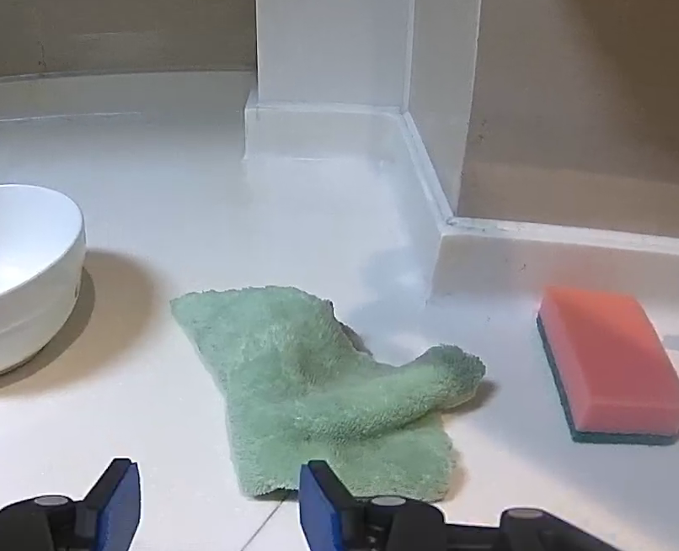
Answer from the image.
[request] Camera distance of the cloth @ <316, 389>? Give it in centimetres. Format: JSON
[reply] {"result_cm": 29.9}
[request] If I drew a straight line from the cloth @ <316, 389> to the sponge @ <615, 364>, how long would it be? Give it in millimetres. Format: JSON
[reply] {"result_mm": 175}
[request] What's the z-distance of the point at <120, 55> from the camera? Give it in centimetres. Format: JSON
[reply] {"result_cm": 69.3}
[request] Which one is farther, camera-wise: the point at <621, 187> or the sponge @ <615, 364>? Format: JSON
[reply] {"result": "point at <621, 187>"}
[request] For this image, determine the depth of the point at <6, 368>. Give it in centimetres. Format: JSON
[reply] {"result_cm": 31.2}
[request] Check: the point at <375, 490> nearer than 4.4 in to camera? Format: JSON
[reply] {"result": false}
